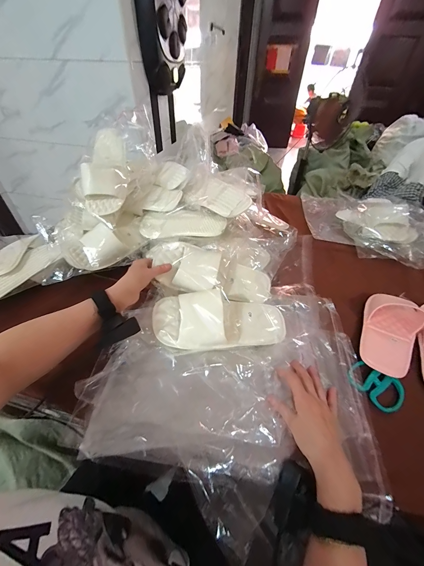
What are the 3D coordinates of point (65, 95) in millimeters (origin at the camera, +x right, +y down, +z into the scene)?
(-825, -1047, 1279)

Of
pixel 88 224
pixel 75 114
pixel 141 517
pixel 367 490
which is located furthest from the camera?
pixel 75 114

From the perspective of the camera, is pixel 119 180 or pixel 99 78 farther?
pixel 99 78

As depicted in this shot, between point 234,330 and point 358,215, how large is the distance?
1.909ft

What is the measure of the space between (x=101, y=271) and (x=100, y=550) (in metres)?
0.48

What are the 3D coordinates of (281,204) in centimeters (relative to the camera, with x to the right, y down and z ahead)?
(26.9, -30.7, 91.4)

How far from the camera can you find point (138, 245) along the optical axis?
24.35 inches

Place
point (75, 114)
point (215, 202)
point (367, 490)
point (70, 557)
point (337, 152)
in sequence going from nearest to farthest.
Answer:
point (70, 557) → point (367, 490) → point (215, 202) → point (75, 114) → point (337, 152)

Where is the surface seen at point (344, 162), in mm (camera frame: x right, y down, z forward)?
(1273, -1167, 2271)

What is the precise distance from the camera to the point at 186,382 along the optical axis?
394 millimetres

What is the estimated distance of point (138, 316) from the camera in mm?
482

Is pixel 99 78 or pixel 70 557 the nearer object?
pixel 70 557

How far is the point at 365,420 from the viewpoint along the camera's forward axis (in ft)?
1.22

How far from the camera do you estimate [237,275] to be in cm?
55.4

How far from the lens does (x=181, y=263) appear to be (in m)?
0.51

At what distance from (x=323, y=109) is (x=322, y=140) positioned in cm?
24.5

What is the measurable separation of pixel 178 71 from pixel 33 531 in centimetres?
186.3

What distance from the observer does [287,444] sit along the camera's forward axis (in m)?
0.35

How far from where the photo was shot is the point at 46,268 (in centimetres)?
55.0

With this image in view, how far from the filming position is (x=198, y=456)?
0.33 m

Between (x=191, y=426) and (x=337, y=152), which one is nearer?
(x=191, y=426)

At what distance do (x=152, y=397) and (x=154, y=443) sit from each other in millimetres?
66

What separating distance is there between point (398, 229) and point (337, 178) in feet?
3.87
